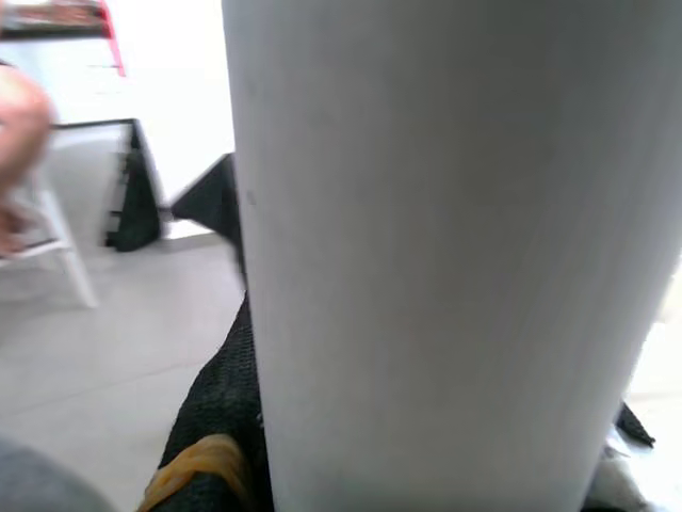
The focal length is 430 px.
(1) Depth reading at the leg near (425, 244)?
(A) 2.6cm
(B) 4.4cm
(C) 7.5cm
(D) 1.6cm
Solution: (B) 4.4cm
(2) How much distance separates the camera from pixel (308, 97)?
(A) 1.3cm
(B) 2.3cm
(C) 4.3cm
Solution: (C) 4.3cm
(3) How far is pixel (275, 474) from me, looking through this camera?
(A) 10.0cm
(B) 6.1cm
Solution: (B) 6.1cm
